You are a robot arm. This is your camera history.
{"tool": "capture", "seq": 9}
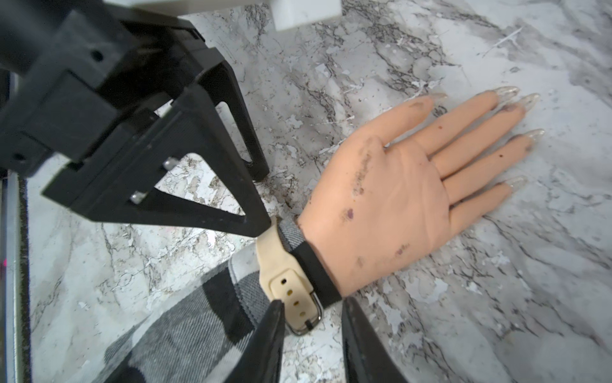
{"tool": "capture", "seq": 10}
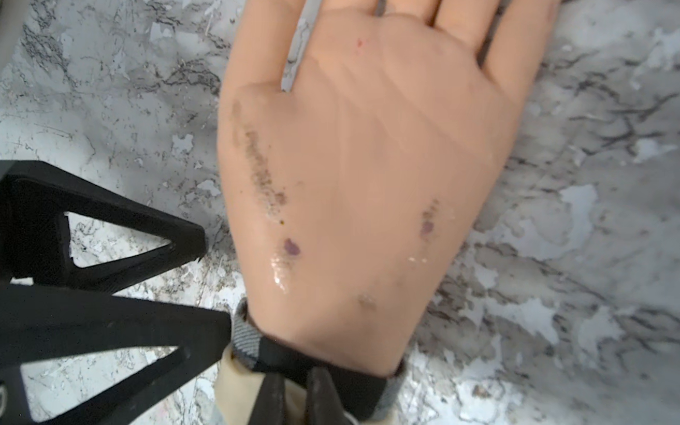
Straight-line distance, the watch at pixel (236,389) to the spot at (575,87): 0.13 metres.
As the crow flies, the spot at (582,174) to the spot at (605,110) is 0.02 metres.
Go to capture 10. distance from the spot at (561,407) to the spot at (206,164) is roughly 0.16 metres
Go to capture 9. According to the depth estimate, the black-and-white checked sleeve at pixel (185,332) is 0.10 metres from the camera.
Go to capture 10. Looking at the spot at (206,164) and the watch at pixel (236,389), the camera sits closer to the watch at pixel (236,389).
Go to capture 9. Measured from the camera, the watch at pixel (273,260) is 0.11 metres away.
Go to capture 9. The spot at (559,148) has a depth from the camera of 0.15 metres.
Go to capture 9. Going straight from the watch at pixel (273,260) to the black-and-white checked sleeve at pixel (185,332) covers 0.05 metres.
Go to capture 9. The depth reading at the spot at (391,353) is 0.13 metres.
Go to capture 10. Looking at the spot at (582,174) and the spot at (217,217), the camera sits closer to the spot at (582,174).
